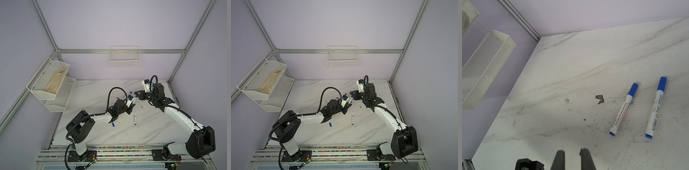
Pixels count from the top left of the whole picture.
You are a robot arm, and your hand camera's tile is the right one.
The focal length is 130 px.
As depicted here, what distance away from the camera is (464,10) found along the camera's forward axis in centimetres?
43.3

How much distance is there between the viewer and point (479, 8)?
0.576 meters

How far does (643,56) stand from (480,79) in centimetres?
57.6

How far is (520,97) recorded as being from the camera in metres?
0.614

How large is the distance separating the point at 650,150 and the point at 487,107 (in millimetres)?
728

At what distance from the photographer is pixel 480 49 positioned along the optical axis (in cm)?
58.0

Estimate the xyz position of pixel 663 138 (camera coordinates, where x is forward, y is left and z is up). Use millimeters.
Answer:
(269, -178, -102)

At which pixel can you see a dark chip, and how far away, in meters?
(600, 98), 0.385 meters

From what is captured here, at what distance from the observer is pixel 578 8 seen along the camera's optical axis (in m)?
0.494

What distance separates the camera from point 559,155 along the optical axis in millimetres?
87

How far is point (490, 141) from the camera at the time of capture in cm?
58.3

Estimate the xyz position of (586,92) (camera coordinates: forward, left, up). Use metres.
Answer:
(0.420, -0.036, -0.023)

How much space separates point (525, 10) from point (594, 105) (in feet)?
1.909

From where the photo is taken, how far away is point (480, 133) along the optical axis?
650 millimetres

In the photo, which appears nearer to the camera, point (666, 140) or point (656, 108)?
point (666, 140)

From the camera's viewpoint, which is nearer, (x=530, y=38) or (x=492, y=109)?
(x=492, y=109)

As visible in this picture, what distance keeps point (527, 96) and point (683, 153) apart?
0.549 metres

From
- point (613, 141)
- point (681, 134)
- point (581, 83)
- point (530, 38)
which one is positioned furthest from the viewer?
point (530, 38)
